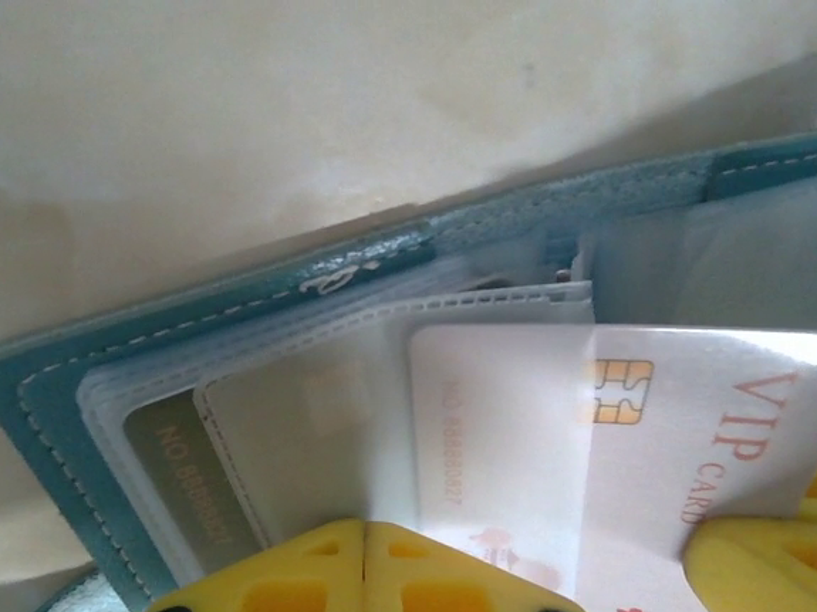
<question>What left-right and up-down translation of the end effector aligns it with the card holder at (33, 376), leaving depth alone?
A: 4 centimetres to the left; 4 centimetres down
B: 4 centimetres to the right; 4 centimetres up
C: 4 centimetres to the right; 4 centimetres down
D: 4 centimetres to the left; 4 centimetres up</question>
<answer>D: 4 centimetres to the left; 4 centimetres up</answer>
